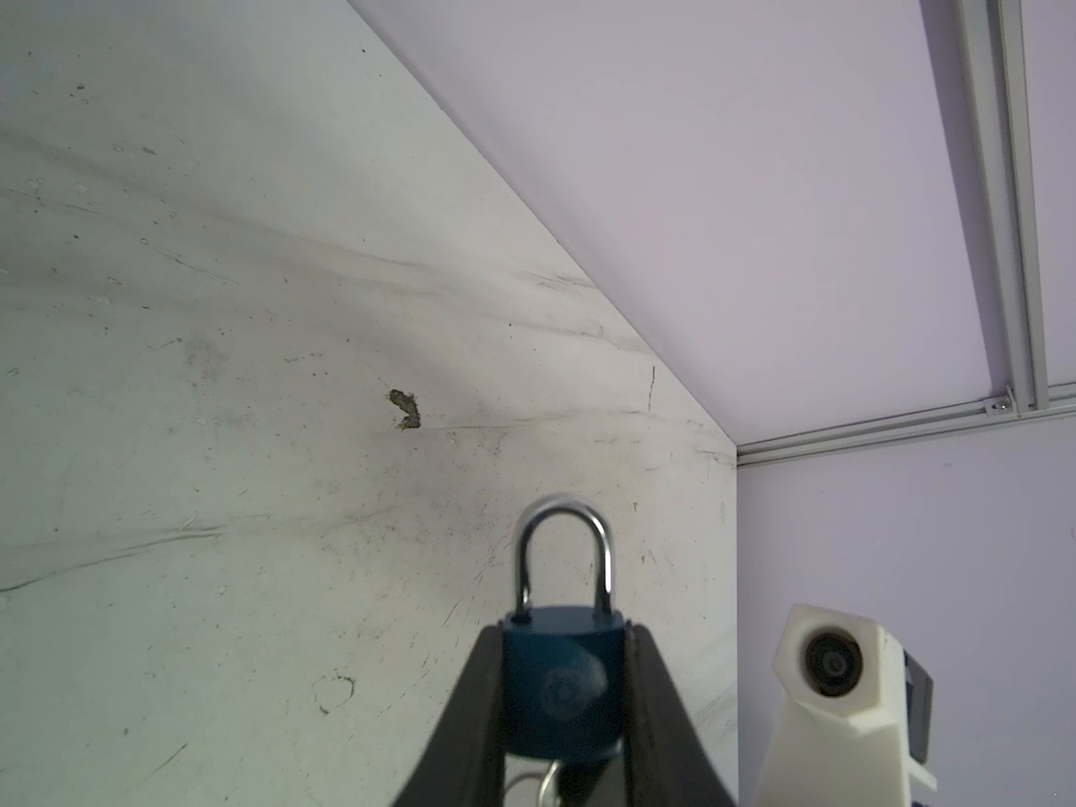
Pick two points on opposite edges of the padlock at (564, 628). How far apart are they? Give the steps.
Real span ~ 2.3 cm
Edges: (503, 628), (623, 628)
Span in the image = 623 - 503 = 120 px
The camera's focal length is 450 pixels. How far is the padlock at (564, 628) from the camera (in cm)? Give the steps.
Distance from the camera = focal length * real span / span in the image = 450 * 2.3 / 120 = 8.6 cm
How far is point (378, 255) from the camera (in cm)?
35.0
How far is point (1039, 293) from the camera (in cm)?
46.2
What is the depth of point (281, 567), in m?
0.258
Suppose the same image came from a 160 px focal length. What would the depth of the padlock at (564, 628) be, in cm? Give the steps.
Distance from the camera = focal length * real span / span in the image = 160 * 2.3 / 120 = 3.1 cm
